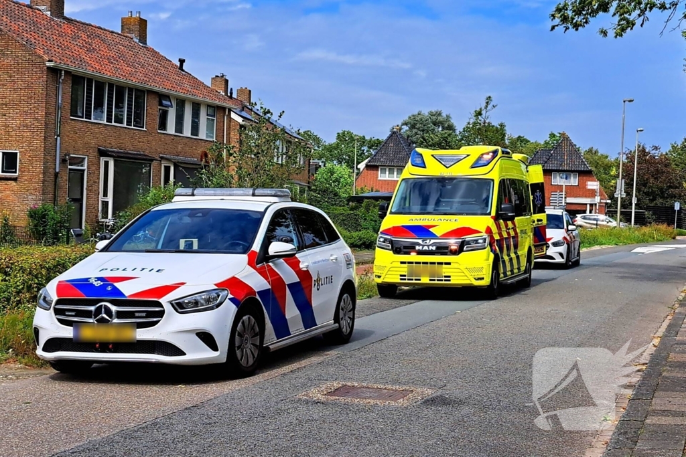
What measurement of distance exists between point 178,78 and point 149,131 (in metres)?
4.33

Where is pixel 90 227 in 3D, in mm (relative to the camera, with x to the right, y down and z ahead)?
(-8800, -47, 30578)

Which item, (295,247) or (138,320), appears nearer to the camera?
(138,320)

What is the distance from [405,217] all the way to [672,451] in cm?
1014

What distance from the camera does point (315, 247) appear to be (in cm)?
946

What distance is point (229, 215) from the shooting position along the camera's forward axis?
8.74 m

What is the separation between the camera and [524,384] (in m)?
7.87

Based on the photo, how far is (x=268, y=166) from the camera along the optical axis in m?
23.2

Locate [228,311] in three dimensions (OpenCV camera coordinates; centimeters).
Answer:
(-97, 70, 743)

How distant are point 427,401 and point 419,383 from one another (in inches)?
28.0

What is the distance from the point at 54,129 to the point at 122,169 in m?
3.64

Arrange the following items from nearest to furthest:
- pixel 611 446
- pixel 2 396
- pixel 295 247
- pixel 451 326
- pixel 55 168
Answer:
pixel 611 446 → pixel 2 396 → pixel 295 247 → pixel 451 326 → pixel 55 168

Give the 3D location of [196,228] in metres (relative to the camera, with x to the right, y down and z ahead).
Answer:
(-1.43, 0.00, 8.61)

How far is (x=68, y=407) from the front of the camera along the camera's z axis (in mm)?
6566

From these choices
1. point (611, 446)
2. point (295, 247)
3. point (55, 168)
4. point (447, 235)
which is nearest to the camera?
point (611, 446)

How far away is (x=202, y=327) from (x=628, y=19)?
1486cm

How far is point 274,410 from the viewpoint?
656 cm

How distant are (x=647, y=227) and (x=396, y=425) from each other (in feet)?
168

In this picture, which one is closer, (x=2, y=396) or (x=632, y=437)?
(x=632, y=437)

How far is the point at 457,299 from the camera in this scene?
15.6 meters

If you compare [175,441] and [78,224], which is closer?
[175,441]

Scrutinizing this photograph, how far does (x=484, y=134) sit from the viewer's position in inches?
1925

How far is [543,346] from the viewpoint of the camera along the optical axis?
10133 mm
